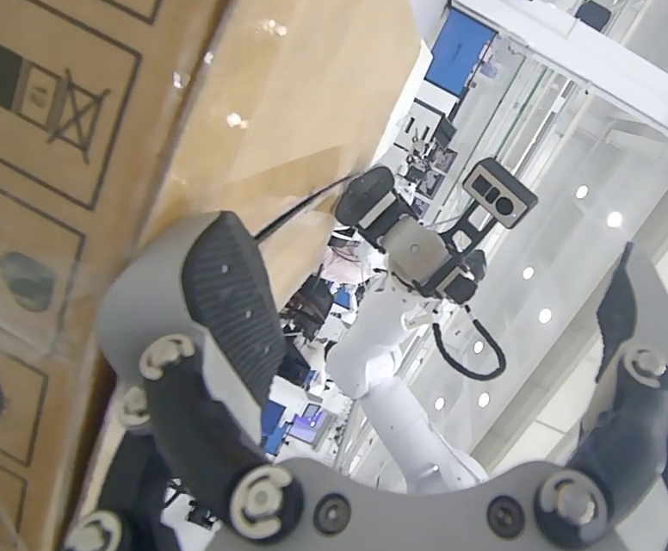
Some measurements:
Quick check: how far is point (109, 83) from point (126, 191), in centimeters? 2.0 centimeters.
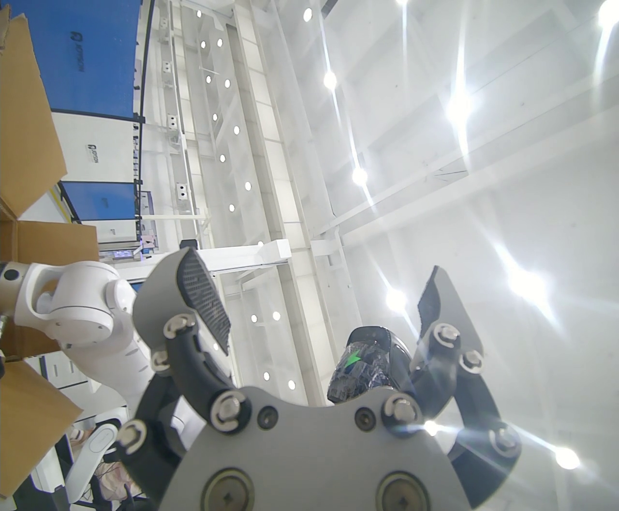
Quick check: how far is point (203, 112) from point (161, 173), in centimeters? 223.7 centimeters.
